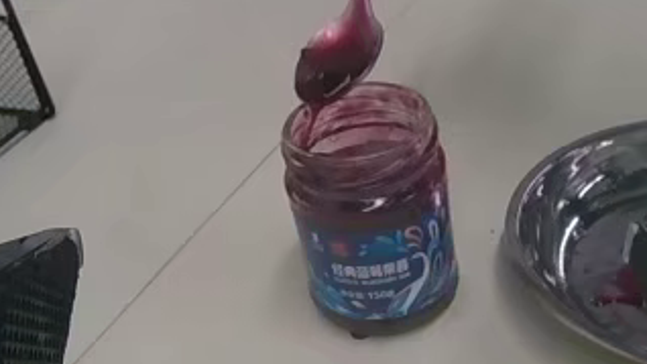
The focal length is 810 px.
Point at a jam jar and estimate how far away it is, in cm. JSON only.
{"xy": [365, 157], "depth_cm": 26.1}
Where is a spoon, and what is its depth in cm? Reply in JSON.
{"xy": [342, 51], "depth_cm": 28.7}
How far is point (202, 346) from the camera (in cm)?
30.5
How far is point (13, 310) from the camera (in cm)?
8.0
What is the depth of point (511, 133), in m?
0.38
